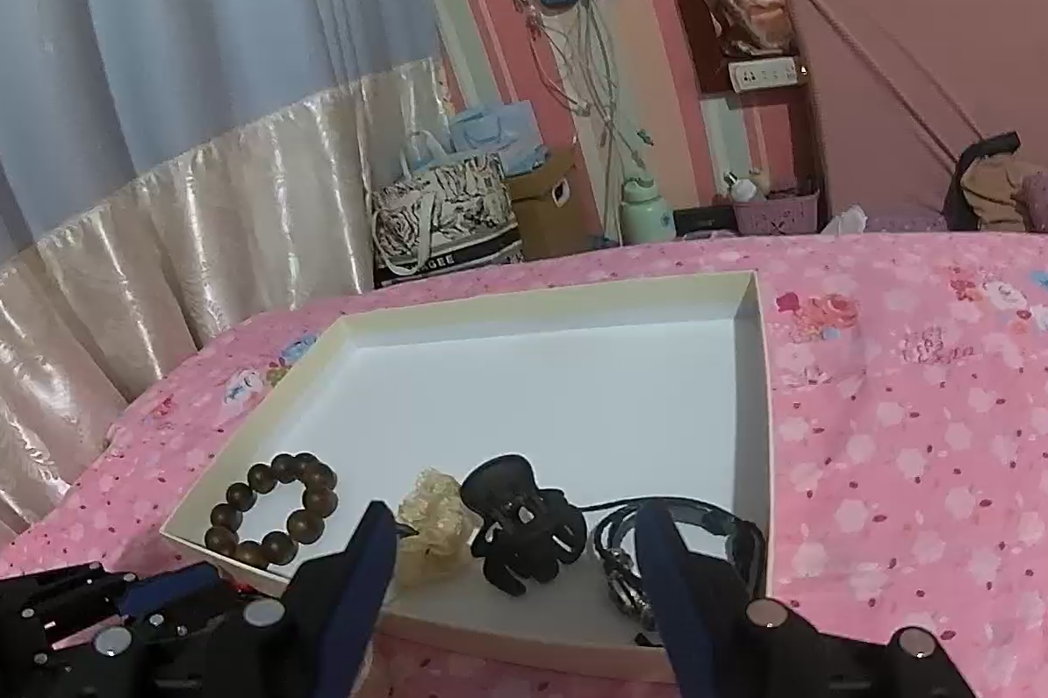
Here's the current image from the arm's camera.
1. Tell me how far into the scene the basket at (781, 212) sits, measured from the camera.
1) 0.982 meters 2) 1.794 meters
1)
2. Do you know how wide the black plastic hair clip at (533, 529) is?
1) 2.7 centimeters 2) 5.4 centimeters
2)
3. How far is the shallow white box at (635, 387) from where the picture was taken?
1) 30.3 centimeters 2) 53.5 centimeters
1)
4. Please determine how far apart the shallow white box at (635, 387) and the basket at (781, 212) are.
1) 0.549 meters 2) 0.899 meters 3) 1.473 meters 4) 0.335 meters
2)
